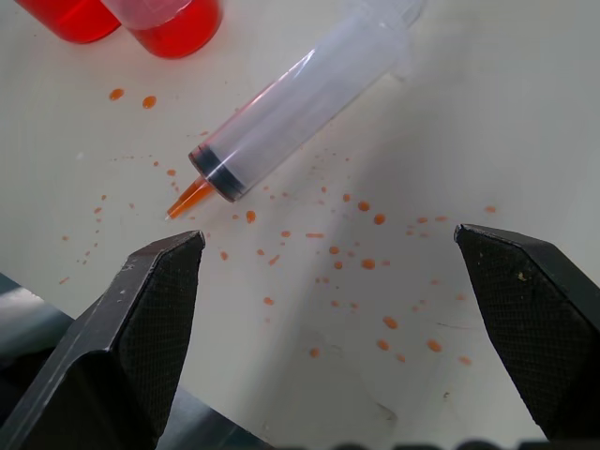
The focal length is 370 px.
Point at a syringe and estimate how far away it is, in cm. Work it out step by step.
Location: (367, 44)
Edges: (272, 83), (315, 131)
Size in the image = sqrt((315 - 272)**2 + (131 - 83)**2) = 64 px
Physical size ~ 4.1 cm
Depth = focal length * physical size / size in the image = 370 * 4.1 / 64 = 23.7 cm
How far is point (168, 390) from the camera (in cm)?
7.3
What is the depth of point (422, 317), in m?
0.180
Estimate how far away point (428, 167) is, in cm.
19.9
